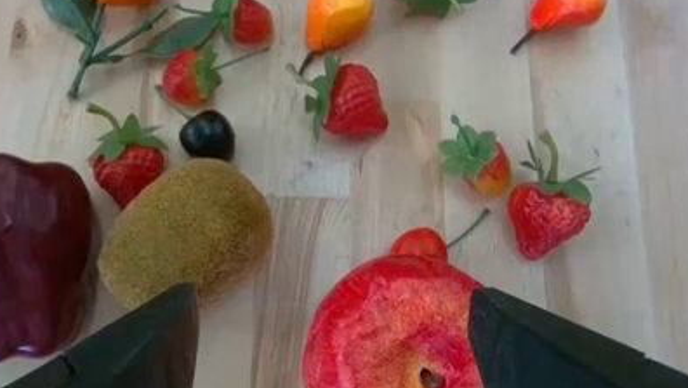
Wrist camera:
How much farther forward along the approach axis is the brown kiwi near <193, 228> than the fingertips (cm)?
10.0
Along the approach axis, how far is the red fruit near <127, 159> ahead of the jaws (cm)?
14.2
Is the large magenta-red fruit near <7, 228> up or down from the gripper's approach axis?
down
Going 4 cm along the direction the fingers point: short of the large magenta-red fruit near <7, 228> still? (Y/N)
Y
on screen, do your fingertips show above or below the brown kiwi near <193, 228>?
below
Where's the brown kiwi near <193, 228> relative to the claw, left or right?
left
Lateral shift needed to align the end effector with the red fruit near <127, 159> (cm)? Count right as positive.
-7.9
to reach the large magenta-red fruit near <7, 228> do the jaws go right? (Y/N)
N
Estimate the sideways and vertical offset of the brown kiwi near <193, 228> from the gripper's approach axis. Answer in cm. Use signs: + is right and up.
[-4.5, -2.3]
